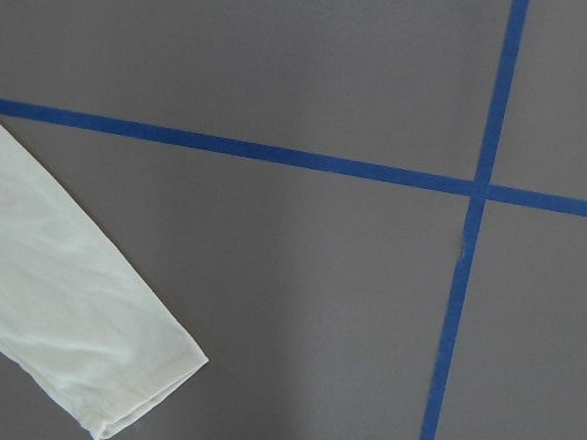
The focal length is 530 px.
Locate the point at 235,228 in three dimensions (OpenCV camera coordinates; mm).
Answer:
(-37, 6, 347)

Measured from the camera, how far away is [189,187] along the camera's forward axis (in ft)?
1.14

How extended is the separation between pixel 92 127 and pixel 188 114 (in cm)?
6.3

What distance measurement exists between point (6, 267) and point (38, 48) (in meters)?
0.14

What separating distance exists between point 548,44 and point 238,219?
8.67 inches

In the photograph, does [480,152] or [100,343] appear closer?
[480,152]

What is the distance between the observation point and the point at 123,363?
0.36 meters

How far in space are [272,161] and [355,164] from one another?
0.05m

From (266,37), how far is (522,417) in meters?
0.29

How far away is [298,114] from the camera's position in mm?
338

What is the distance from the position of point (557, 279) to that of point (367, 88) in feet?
0.56

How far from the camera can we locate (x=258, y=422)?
1.167 feet

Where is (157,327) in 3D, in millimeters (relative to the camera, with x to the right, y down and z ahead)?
(-90, 71, 354)

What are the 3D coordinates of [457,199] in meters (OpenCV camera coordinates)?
(0.103, -0.013, 0.333)

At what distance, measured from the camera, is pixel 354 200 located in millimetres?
339

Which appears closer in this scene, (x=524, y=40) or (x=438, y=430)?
(x=524, y=40)

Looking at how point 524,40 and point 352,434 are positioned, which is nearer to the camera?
point 524,40

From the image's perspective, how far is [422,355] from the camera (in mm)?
343

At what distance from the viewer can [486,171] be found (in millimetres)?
331

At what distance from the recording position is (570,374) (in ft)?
1.10

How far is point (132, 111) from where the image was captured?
348 millimetres
